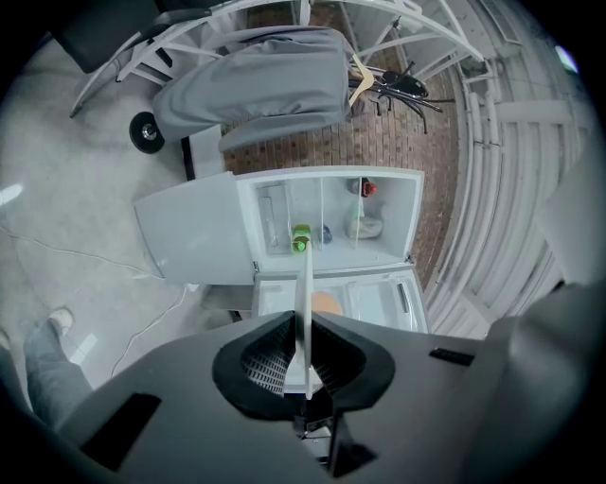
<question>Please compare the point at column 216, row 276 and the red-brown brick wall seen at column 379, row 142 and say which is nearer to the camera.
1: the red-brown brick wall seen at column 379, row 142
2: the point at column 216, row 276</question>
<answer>2</answer>
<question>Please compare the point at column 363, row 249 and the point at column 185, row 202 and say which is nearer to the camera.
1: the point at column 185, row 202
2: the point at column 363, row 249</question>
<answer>1</answer>
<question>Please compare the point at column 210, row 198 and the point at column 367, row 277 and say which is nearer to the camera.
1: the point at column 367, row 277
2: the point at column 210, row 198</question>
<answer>2</answer>
